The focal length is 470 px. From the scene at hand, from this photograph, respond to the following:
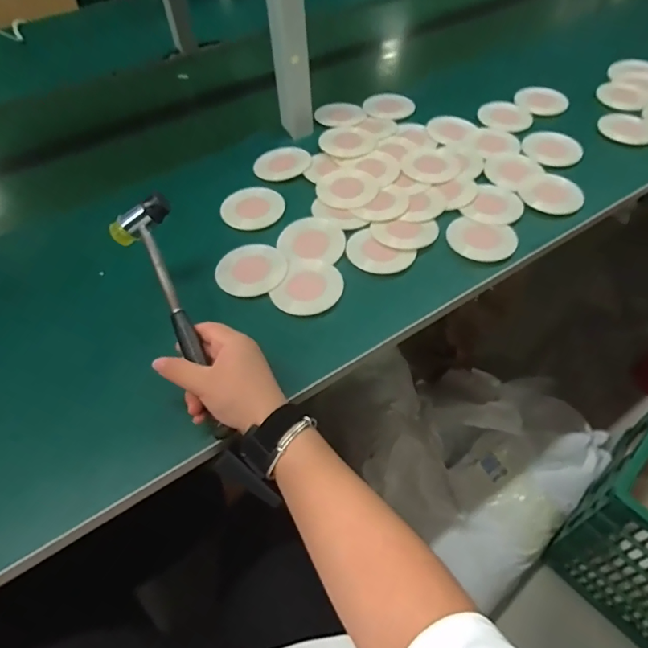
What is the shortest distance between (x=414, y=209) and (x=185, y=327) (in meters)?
0.345

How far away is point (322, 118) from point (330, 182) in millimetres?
177

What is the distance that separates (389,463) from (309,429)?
1.700ft

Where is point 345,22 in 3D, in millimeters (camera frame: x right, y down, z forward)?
(68, -959, 1479)

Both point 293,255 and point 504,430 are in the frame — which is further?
point 504,430

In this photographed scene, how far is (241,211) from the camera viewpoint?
64.1 cm

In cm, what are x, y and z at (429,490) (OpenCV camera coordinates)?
(20.0, 31.5, 88.0)

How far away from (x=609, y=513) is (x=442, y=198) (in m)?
0.593

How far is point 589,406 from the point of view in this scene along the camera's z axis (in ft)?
4.145

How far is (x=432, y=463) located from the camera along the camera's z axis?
0.905 metres

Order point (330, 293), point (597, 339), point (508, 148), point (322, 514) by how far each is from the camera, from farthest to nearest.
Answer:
point (597, 339) > point (508, 148) > point (330, 293) > point (322, 514)

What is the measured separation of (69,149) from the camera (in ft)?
2.695

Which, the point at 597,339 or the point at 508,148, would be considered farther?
the point at 597,339

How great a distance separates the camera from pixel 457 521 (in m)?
0.891

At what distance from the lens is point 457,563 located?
853 mm

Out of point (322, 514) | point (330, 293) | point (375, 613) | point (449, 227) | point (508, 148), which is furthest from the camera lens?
point (508, 148)

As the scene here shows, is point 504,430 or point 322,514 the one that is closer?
point 322,514

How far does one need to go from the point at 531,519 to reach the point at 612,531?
0.571 feet

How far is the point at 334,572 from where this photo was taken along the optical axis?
1.192 feet

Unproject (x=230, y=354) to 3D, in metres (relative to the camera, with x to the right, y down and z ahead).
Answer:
(-0.086, 0.028, 0.431)

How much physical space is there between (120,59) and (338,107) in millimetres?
840

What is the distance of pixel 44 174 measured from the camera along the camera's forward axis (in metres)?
0.783

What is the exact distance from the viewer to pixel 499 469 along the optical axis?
0.971 metres
